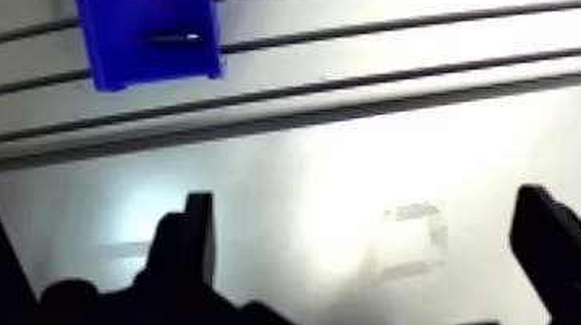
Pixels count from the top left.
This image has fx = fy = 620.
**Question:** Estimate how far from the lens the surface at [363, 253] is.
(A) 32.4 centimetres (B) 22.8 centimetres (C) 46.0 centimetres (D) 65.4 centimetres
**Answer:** (D)

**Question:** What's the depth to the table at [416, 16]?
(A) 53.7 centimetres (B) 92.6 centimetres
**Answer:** (A)

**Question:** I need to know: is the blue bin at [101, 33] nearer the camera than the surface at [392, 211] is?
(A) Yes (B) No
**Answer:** (A)

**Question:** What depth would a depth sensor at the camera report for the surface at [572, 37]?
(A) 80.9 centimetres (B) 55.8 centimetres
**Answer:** (B)

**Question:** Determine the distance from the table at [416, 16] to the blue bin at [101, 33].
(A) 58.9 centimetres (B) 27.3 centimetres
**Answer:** (B)

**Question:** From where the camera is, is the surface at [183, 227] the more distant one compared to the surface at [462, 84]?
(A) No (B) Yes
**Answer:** (A)

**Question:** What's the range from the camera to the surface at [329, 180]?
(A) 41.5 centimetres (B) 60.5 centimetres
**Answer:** (B)

